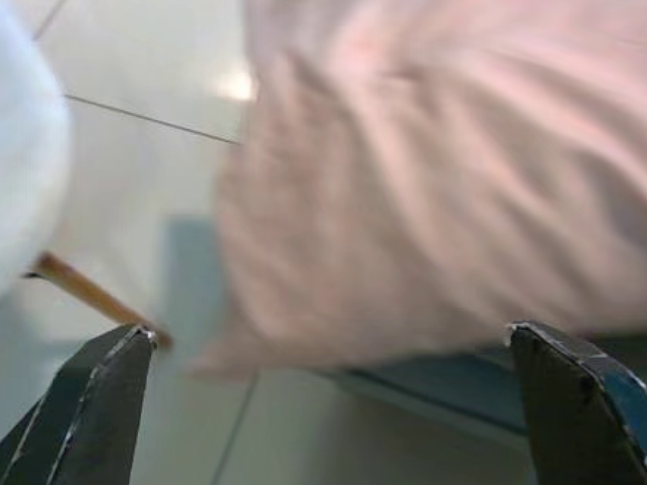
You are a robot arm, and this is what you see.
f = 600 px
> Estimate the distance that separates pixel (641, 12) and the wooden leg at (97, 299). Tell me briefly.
That's roughly 55 centimetres.
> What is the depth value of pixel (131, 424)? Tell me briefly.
About 10 centimetres from the camera.
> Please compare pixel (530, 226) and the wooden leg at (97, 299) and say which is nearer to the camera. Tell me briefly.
Looks like pixel (530, 226).
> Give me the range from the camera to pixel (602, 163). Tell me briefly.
Maybe 22 centimetres.
